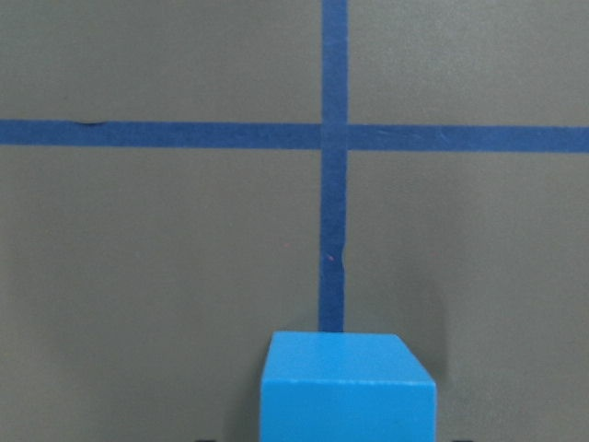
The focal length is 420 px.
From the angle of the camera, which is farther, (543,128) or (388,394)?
(543,128)

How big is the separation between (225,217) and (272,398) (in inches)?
2.93

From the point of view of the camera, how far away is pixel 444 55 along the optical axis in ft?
0.543

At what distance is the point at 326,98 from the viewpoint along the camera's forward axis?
16.7 centimetres

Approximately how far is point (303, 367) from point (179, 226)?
0.251 feet

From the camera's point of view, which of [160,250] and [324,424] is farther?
[160,250]

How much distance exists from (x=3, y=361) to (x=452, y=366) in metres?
0.181

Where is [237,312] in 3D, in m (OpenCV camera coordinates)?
(-0.023, 0.037, 0.169)

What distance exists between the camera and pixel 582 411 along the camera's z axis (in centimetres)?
16.7

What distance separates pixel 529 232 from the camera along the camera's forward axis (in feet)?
0.545

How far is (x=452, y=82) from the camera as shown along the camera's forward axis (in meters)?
0.166

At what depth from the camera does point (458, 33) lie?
0.542ft

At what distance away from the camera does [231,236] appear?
16.9 centimetres

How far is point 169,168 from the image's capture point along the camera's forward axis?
169 mm

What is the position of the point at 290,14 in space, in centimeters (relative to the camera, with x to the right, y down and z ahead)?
(-0.2, -8.1, 16.7)

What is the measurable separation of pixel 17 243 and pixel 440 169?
172 millimetres

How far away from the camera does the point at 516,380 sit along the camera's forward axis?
0.167 metres

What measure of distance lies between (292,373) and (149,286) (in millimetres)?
76

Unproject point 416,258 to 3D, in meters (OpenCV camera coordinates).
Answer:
(0.048, 0.015, 0.167)

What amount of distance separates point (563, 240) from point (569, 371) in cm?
5.2
